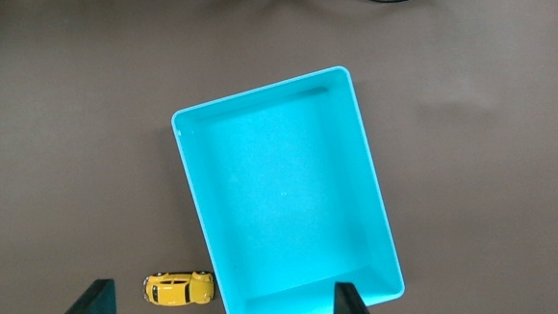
How far are the gripper fingertips from the yellow car near (x=171, y=288) in millimeters?
Answer:
442 millimeters, roughly.
